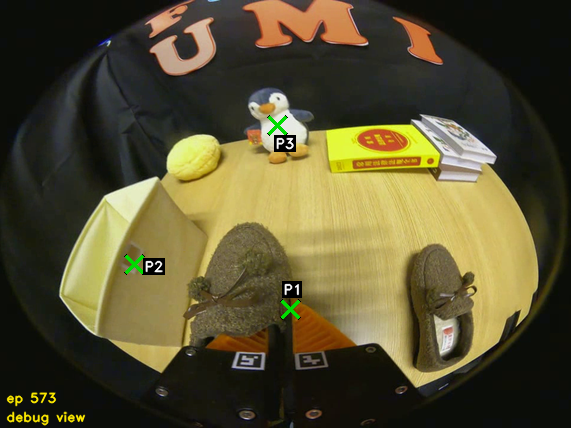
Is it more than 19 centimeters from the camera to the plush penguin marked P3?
yes
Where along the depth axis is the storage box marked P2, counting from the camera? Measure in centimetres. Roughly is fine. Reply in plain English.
It's roughly 18 centimeters from the lens.
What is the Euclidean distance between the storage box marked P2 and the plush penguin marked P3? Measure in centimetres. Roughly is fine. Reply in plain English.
Roughly 45 centimeters in a straight line.
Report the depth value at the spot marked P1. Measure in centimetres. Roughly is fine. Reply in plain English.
Approximately 12 centimeters.
